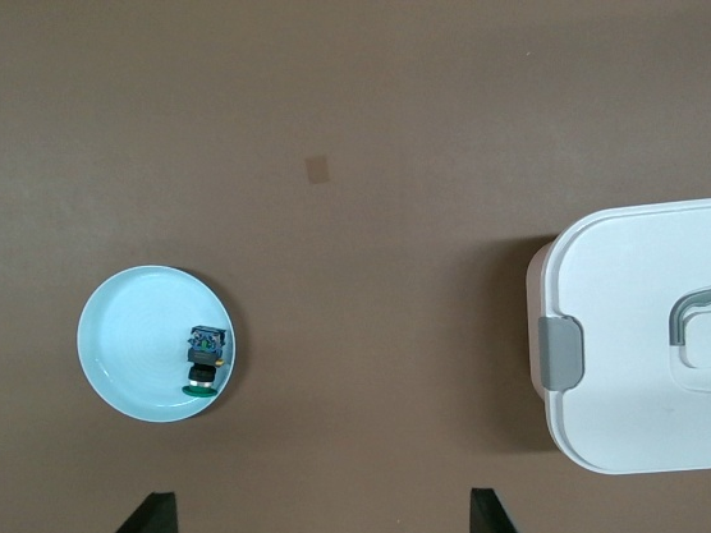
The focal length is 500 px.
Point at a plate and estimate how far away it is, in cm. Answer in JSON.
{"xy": [131, 340], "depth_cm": 59.1}
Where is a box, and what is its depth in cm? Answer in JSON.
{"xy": [661, 345], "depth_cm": 42.7}
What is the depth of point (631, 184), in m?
0.56
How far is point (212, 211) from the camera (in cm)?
57.2
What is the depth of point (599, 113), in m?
0.55
